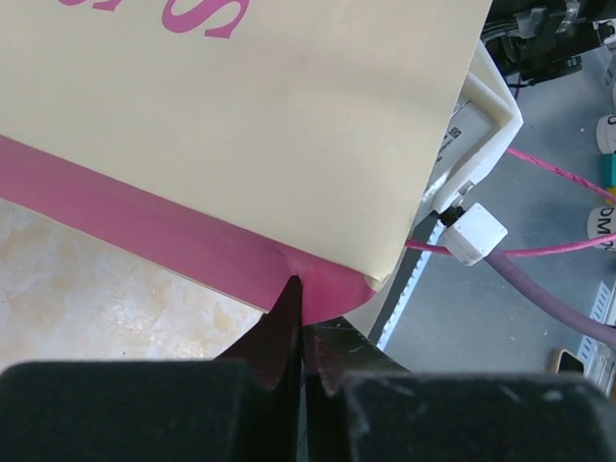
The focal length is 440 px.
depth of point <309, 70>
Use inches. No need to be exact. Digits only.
4
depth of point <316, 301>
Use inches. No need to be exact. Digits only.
5
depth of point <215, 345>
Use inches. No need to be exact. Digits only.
14
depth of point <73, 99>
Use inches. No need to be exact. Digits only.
4
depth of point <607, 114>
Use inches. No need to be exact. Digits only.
27
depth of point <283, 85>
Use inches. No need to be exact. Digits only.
4
